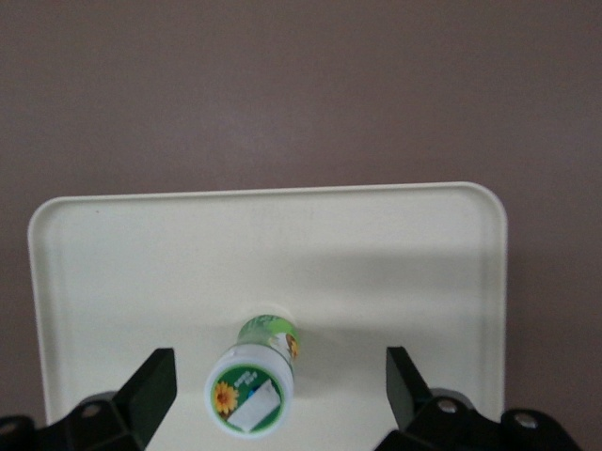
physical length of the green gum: 3.7 inches
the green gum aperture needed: 2.0 inches
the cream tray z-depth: 12.0 inches
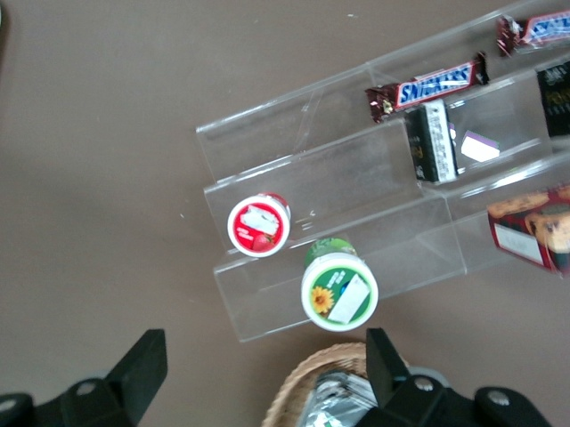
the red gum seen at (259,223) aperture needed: 2.2 inches
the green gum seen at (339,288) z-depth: 9.6 inches
